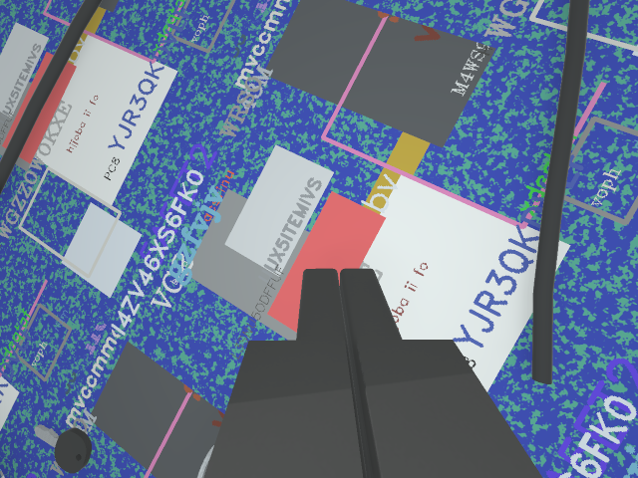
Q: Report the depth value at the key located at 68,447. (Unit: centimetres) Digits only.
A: 16.5
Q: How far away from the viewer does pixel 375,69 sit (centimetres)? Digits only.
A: 14.6
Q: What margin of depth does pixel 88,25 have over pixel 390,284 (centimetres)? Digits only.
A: 5.2
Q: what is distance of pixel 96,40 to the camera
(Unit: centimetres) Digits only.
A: 18.6
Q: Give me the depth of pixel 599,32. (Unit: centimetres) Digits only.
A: 12.6
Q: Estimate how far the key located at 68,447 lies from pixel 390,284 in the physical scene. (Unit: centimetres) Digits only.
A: 21.5
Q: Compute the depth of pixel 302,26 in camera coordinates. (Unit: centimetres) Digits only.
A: 15.6
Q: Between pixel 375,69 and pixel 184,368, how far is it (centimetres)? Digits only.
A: 19.6
